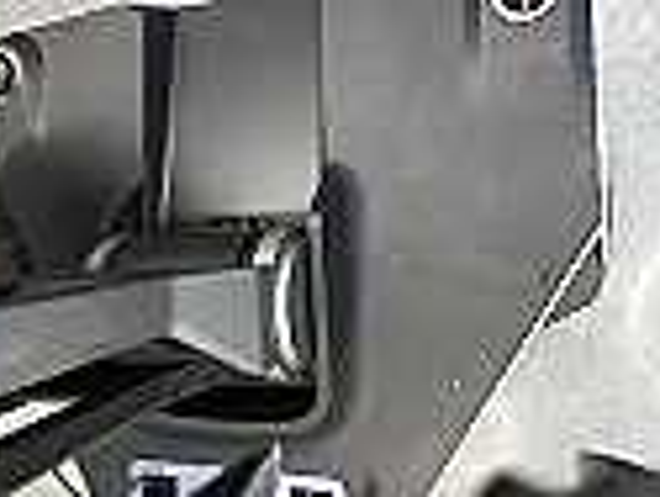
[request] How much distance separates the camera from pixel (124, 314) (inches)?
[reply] 9.5 inches
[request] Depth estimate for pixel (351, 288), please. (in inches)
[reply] 15.6 inches
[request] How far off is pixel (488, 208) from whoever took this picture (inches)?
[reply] 14.6 inches
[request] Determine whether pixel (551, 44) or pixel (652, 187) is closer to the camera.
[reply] Pixel (551, 44)
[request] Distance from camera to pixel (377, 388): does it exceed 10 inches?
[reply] Yes
